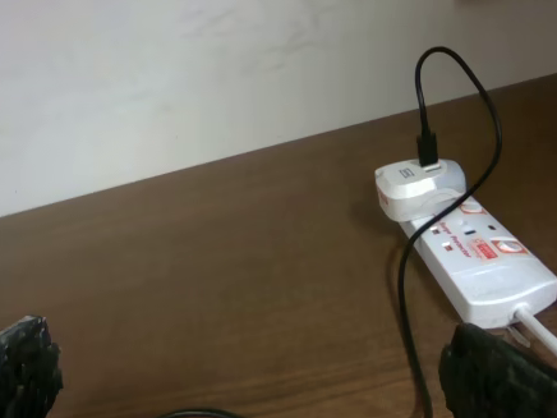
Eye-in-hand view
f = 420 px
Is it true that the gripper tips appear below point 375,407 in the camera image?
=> No.
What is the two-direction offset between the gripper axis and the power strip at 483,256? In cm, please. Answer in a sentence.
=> You'd move 16.6 centimetres to the right and 9.8 centimetres down.
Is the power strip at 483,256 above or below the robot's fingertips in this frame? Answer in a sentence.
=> The power strip at 483,256 appears above the robot's fingertips in the frame.
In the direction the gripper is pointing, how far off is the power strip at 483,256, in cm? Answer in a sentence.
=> That'd be 18.0 centimetres.
